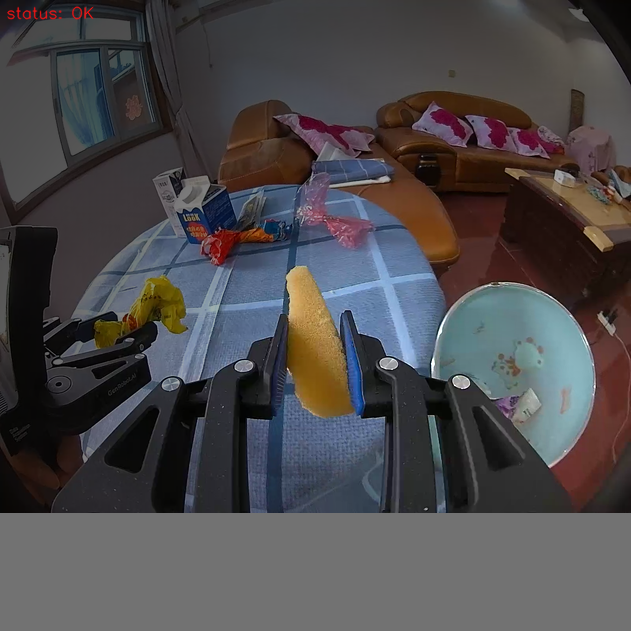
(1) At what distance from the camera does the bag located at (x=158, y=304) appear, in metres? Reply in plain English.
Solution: I'd say 0.172 m.
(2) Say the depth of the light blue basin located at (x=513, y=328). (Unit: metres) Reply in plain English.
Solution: It's 0.239 m away.
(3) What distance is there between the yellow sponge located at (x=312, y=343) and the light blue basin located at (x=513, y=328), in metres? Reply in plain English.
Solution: The distance is about 0.313 m.
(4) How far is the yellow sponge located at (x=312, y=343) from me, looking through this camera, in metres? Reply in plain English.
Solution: Approximately 0.102 m.
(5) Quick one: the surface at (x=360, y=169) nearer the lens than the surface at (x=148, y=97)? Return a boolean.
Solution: True
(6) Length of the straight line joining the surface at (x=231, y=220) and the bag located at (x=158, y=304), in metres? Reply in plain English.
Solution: They're about 0.266 m apart.
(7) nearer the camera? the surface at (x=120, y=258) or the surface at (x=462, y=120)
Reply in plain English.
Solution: The surface at (x=120, y=258) is closer to the camera.
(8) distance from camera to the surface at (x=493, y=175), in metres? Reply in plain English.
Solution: 1.480 m or so.
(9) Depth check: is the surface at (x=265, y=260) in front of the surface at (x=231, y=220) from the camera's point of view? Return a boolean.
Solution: True
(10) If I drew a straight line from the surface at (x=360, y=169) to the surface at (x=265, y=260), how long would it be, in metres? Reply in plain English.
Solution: I get 0.930 m.
